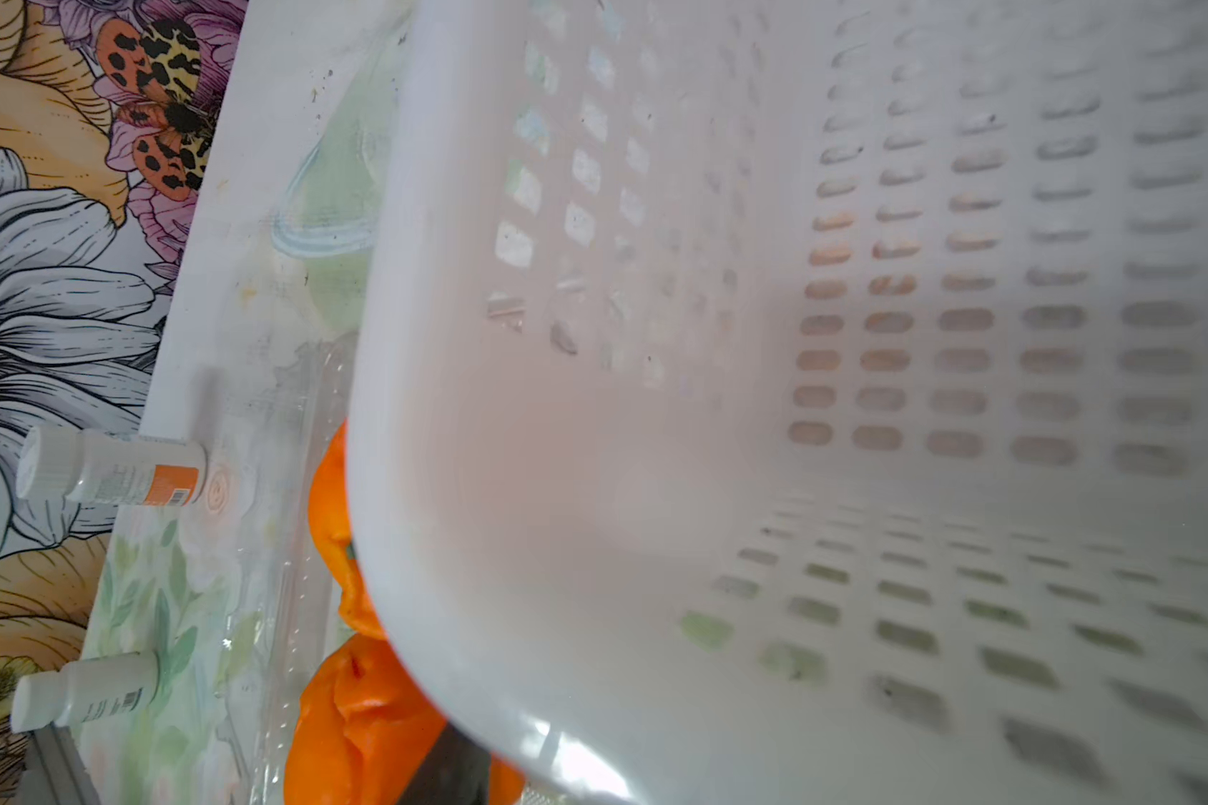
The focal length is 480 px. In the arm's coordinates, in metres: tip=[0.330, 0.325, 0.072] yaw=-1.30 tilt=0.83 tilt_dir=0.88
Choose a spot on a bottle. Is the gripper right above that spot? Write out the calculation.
Bottle: pixel (92, 466)
Spot straight below the gripper: (688, 640)
Gap right in the picture ≈ -0.341 m
Gap up in the picture ≈ 0.060 m
Picture right, in the arm's axes = (cos(yaw), sin(yaw)) = (cos(-1.30), sin(-1.30)) = (0.267, -0.964)
Picture up, in the arm's axes = (-sin(yaw), cos(yaw)) = (0.964, 0.267)
Move = gap right × picture right + gap up × picture up = -0.341 × (0.267, -0.964) + 0.060 × (0.964, 0.267) = (-0.033, 0.345) m
Goal = tip + move = (0.330, 0.325) + (-0.033, 0.345) = (0.297, 0.670) m
Distance to move = √((-0.033)² + 0.345²) = 0.347 m
Lined up (within 0.02 m)? 0.347 ≥ 0.02, so no
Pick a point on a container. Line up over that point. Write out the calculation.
Container: pixel (817, 418)
Spot straight below the gripper: (688, 640)
Gap right in the picture ≈ 0.039 m
Gap up in the picture ≈ 0.058 m
Picture right, in the arm's axes = (cos(yaw), sin(yaw)) = (cos(-1.30), sin(-1.30)) = (0.267, -0.964)
Picture up, in the arm's axes = (-sin(yaw), cos(yaw)) = (0.964, 0.267)
Move = gap right × picture right + gap up × picture up = 0.039 × (0.267, -0.964) + 0.058 × (0.964, 0.267) = (0.066, -0.022) m
Goal = tip + move = (0.330, 0.325) + (0.066, -0.022) = (0.396, 0.303) m
Distance to move = √(0.066² + (-0.022)²) = 0.070 m
Lined up before moving (within 0.02 m)? 0.070 ≥ 0.02, so no
